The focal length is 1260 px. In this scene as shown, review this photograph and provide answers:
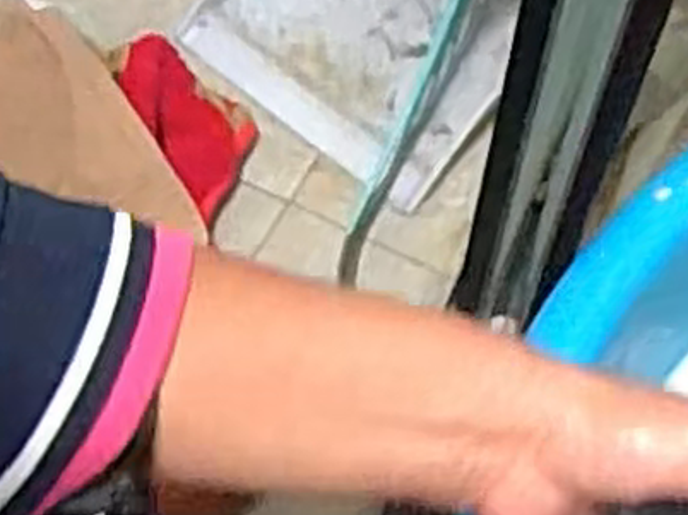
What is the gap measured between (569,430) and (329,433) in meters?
0.07

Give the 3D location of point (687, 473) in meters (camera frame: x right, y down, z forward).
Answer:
(0.100, 0.063, 0.369)

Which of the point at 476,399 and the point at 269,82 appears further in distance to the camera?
the point at 269,82

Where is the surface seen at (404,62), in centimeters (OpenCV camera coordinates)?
(5.1, -16.3, 105.1)

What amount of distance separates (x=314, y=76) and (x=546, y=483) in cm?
68.5

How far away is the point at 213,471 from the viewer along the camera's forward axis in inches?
14.61

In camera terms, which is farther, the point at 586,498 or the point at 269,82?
the point at 269,82

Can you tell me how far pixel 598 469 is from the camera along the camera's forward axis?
37.6 cm

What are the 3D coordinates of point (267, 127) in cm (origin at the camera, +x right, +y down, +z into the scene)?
(-6.1, -10.4, 100.8)

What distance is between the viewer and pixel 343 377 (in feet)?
1.23

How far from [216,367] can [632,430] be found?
4.87 inches

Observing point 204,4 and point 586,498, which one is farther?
point 204,4

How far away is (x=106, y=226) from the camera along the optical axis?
0.37 meters

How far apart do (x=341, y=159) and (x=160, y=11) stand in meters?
0.22

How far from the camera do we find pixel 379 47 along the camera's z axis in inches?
41.55

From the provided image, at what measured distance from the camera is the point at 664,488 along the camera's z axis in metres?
0.37

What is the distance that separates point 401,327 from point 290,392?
1.53 inches

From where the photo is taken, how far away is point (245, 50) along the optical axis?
3.409 ft

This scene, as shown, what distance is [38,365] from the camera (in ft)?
1.22

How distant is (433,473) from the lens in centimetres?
38.6

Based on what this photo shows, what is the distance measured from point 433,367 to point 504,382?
2.2cm
